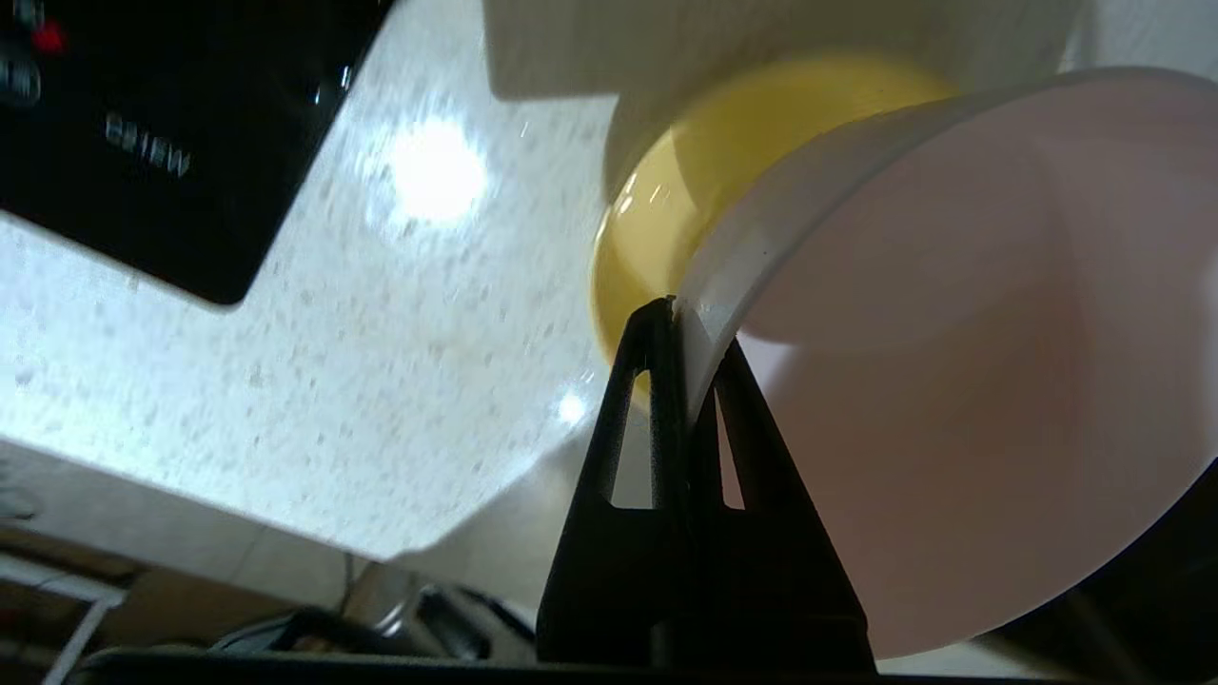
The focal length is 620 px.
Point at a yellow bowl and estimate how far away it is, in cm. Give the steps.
Position in the image: (805, 96)
Endpoints: (592, 278), (880, 56)
Size in the image = √((880 − 592)² + (278 − 56)²) = 364 px
Physical size ≈ 11.9 cm
Depth = focal length × physical size / size in the image = 620 × 11.9 / 364 = 20.3 cm
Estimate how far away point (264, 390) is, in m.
0.238
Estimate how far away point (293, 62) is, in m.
0.173
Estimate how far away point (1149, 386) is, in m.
0.137
